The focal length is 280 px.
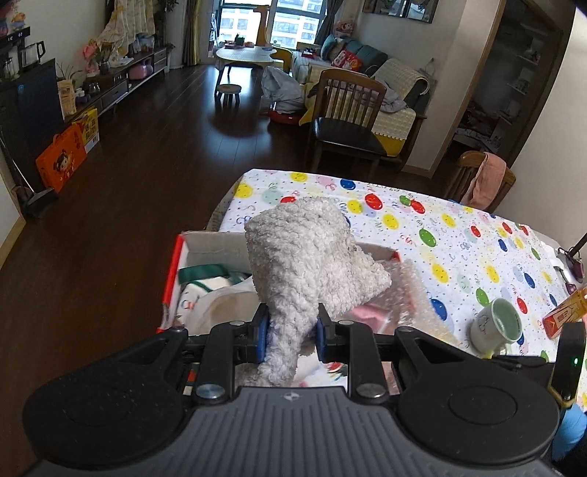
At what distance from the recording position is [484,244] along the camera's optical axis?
1.905ft

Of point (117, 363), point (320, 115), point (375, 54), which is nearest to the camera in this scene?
point (117, 363)

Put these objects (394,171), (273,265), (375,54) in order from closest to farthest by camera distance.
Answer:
(273,265) < (394,171) < (375,54)

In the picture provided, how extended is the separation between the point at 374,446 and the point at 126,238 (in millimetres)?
1477

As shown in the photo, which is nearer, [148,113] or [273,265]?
[273,265]

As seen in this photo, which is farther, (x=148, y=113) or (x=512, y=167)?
(x=148, y=113)

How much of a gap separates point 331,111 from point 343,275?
1.778 m

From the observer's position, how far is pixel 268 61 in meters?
2.499

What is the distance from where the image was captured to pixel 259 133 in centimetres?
219.3

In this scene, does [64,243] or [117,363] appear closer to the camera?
[117,363]

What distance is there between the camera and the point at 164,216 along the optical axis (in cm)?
139.4

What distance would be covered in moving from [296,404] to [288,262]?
0.080 m

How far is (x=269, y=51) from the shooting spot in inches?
117.72

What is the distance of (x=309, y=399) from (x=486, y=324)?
1.451 feet

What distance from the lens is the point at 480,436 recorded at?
0.114ft

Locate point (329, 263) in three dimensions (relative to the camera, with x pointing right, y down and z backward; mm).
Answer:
(21, 10, -150)

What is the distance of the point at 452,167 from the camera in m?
2.465

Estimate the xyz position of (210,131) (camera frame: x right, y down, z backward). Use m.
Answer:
(-0.678, -0.956, -2.114)

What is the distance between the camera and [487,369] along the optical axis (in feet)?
0.177

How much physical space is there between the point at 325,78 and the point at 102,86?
7.004ft

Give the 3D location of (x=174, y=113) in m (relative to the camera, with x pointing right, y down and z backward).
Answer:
(-1.128, -1.277, -2.288)

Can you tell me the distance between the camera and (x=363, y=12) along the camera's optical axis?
2888 mm

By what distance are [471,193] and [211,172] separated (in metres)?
1.537
